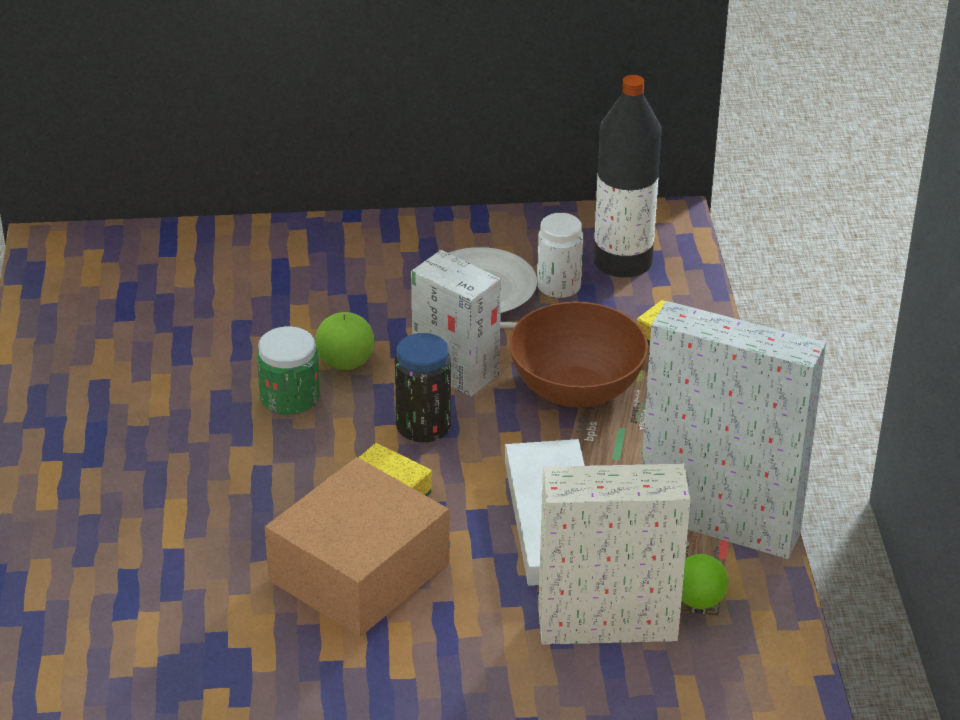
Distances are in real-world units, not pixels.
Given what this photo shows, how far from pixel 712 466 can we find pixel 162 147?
1.04 metres

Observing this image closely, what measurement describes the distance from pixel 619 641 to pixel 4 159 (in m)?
1.24

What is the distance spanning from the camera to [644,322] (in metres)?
3.09

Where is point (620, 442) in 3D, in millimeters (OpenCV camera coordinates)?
(189, 111, 2940)

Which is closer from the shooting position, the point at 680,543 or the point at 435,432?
the point at 680,543

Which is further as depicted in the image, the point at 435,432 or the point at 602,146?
the point at 602,146

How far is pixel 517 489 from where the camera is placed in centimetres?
281.5

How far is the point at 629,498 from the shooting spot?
2508mm

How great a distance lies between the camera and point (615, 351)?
10.015 feet

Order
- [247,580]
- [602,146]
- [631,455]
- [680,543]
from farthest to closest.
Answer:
[602,146], [631,455], [247,580], [680,543]

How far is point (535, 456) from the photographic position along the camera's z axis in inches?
112.81

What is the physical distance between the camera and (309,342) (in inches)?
116.16

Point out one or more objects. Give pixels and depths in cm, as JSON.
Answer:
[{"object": "jar", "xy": [288, 370], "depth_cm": 293.0}]

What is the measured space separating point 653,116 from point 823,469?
3.452 feet

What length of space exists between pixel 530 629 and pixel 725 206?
2.06 m

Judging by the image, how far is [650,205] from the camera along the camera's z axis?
316.9 centimetres

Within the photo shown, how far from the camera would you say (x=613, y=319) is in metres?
3.05

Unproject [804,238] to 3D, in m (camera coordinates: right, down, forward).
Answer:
(0.664, -0.249, 4.483)
